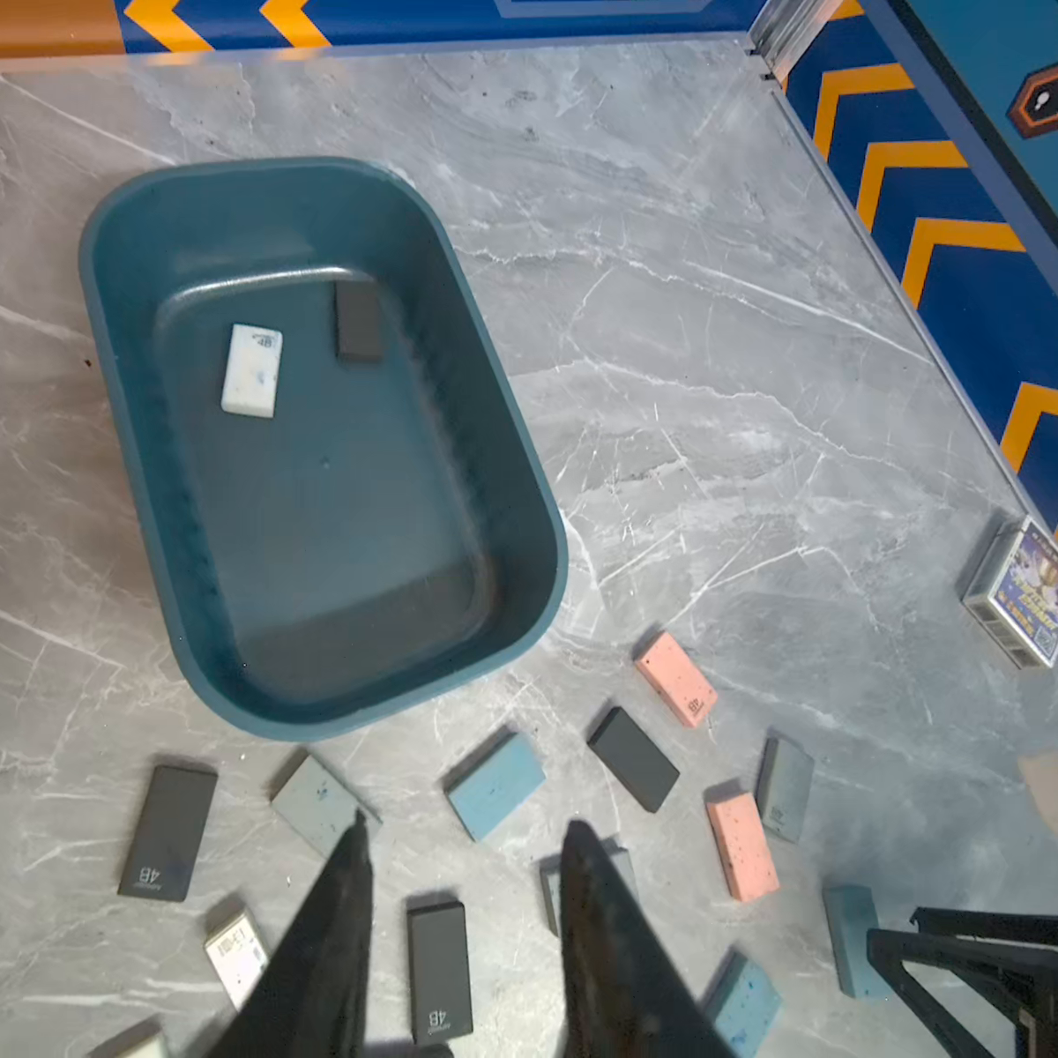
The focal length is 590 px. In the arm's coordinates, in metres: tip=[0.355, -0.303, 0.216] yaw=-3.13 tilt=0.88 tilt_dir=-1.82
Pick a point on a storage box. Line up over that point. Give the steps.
Storage box: at (532, 549)
Where the gripper would land: (347, 801)
Error right in the image ≈ 0.074 m
Error up in the image ≈ 0.102 m
Image right, in the arm's axes = (cos(yaw), sin(yaw)) = (cos(-3.13), sin(-3.13)) = (-1.000, -0.012)
Image up, in the arm's axes = (-sin(yaw), cos(yaw)) = (0.012, -1.000)
Move = error right × image right + error up × image up = 0.074 × (-1.000, -0.012) + 0.102 × (0.012, -1.000) = (-0.073, -0.103) m
Target = tip + move = (0.355, -0.303) + (-0.073, -0.103) = (0.282, -0.406) m
Distance to move = √((-0.073)² + (-0.103)²) = 0.126 m
Lined up already (within 0.02 m)? 0.126 ≥ 0.02, so no
